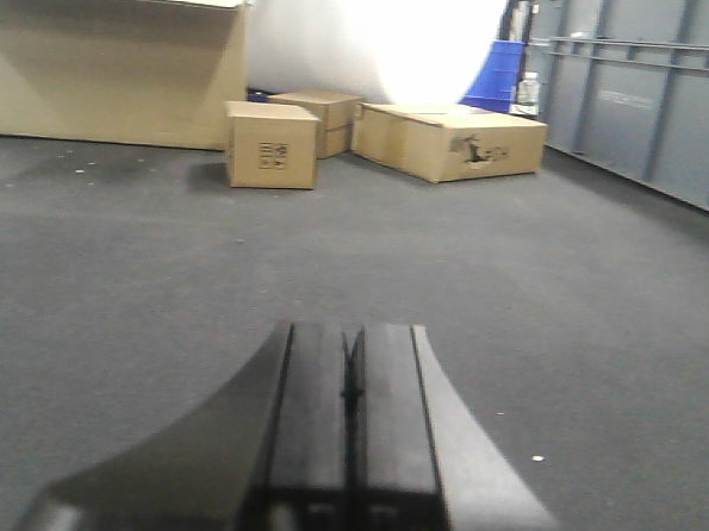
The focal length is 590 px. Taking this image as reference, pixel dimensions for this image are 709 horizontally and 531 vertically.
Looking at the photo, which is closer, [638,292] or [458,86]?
[638,292]

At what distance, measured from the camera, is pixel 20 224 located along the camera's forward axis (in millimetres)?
579

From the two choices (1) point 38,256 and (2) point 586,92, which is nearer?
(1) point 38,256

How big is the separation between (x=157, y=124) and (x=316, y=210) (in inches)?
14.86

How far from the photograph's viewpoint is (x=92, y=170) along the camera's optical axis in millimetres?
782

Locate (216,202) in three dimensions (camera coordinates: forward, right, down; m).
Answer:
(0.705, -0.167, -0.076)

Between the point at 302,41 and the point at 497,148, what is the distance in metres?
0.41

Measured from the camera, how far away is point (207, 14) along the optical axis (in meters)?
0.89

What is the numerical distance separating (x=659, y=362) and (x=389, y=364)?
0.41 metres

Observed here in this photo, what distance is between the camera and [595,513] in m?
0.30

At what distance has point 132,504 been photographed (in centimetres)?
6.5

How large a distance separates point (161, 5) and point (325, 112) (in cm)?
29.5

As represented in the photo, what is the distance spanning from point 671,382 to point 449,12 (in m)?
0.94

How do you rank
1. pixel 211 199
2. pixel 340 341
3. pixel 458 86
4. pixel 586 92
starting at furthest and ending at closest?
pixel 458 86 → pixel 586 92 → pixel 211 199 → pixel 340 341

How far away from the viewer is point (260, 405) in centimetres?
9.2

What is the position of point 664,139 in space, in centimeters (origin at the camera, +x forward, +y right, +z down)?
(93.0, 48.1, -19.6)

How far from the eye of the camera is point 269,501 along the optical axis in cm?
7.9

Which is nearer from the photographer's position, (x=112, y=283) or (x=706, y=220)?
(x=112, y=283)

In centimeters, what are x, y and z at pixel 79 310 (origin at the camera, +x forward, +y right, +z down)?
(43.2, -20.2, 3.3)

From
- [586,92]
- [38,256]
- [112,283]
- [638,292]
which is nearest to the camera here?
[112,283]

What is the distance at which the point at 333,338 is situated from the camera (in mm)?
115

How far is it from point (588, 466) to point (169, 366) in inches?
9.95

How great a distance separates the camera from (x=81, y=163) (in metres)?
0.81
